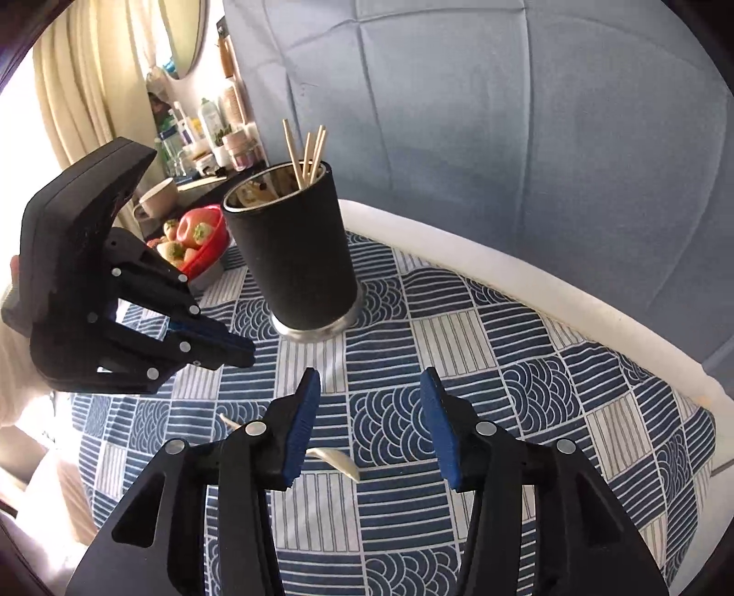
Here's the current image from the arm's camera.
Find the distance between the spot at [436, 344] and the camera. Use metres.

~0.278 m

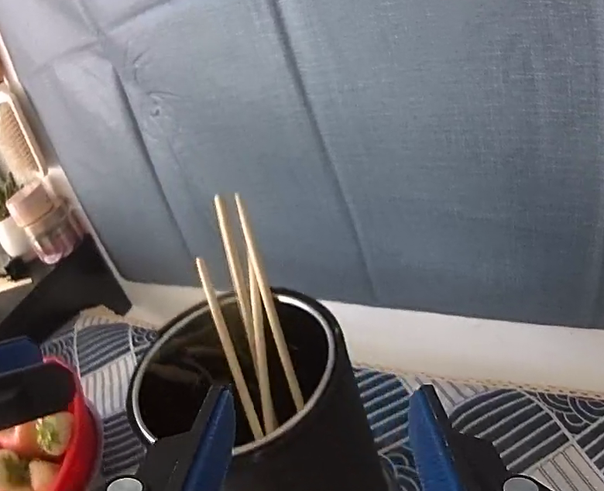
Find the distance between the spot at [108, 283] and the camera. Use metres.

~0.642 m

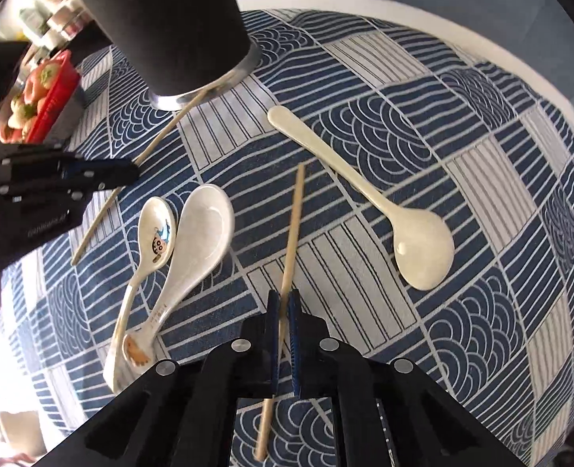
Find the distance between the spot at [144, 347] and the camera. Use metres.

~0.131 m

